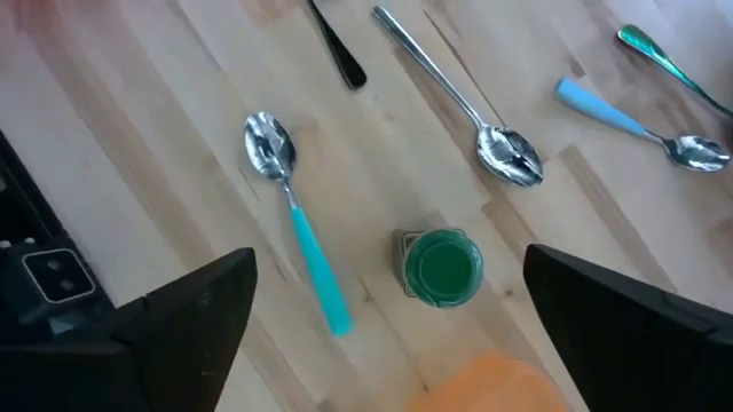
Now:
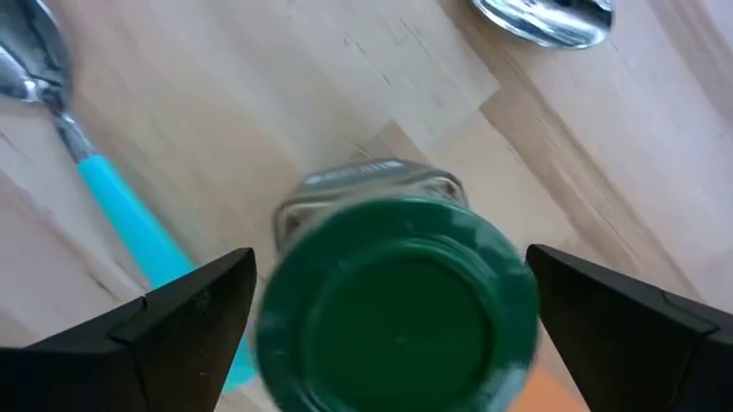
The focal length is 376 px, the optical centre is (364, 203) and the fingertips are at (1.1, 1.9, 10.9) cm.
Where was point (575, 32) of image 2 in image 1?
[525, 181]
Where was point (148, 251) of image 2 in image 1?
[312, 255]
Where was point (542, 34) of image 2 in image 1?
[510, 179]
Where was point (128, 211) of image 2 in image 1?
[308, 235]
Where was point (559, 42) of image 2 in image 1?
[519, 184]
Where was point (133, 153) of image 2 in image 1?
[312, 209]
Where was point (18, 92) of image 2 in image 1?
[276, 175]
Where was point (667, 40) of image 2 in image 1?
[577, 188]
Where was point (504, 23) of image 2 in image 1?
[493, 172]
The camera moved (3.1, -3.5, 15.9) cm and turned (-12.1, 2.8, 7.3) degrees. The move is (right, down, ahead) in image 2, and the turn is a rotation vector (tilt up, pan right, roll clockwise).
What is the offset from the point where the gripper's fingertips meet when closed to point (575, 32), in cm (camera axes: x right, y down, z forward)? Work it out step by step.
Match in image 1: (525, 181)
Lens distortion: small
Without the rotation = (525, 181) rotated by (12.1, -2.8, -7.3) degrees = (500, 81)
Shift in x = 500 - 575 = -75 px
Pixels from centre = 500 - 364 = 136 px
Depth = (focal length * move right - pixels from centre * move ahead) / shift = (376 * 3.1 - 136 * 15.9) / (-75) = (1165.6 - 2162.4) / (-75) = -996.8 / (-75) = 13.3 cm
Right of the camera = (x - centre x) * depth / focal length = (575 - 364) * 13.3 / 376 = 7.5 cm
Down from the camera = (y - centre y) * depth / focal length = (32 - 203) * 13.3 / 376 = -6.0 cm
Offset = (right, down, depth) - fingertips = (7.5, -6.0, 13.3) - (1.1, 1.9, 10.9) = (6.4, -7.9, 2.4) cm
Would the fingertips close on that exact spot? no
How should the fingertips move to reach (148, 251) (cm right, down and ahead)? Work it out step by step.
Match in image 1: (312, 255)
Lens distortion: small
Without the rotation = (312, 255) rotated by (12.1, -2.8, -7.3) degrees = (296, 183)
Shift in x = 296 - 148 = 148 px
Pixels from centre = 296 - 364 = -68 px
Depth = (focal length * move right - pixels from centre * move ahead) / shift = (376 * 3.1 - (-68) * 15.9) / 148 = (1165.6 - (-1081.2)) / 148 = 2246.8 / 148 = 15.2 cm
Right of the camera = (x - centre x) * depth / focal length = (148 - 364) * 15.2 / 376 = -8.7 cm
Down from the camera = (y - centre y) * depth / focal length = (251 - 203) * 15.2 / 376 = 1.9 cm
Offset = (right, down, depth) - fingertips = (-8.7, 1.9, 15.2) - (1.1, 1.9, 10.9) = (-9.8, 0.0, 4.3) cm
Would the fingertips close on that exact spot? no
